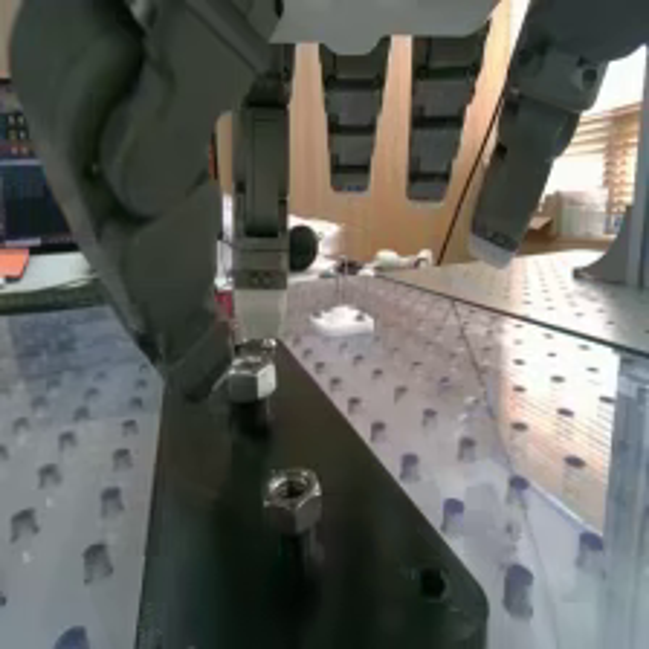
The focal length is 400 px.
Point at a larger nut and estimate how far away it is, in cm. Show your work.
Location: (294, 496)
Opposite edges: (265, 502), (320, 502)
Span in the image = 320 − 265 = 55 px
True span ≈ 1.2 cm
Depth = focal length × true span / span in the image = 400 × 1.2 / 55 = 8.7 cm
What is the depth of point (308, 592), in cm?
8.4
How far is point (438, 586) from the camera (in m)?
0.086
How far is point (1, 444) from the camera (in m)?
0.166
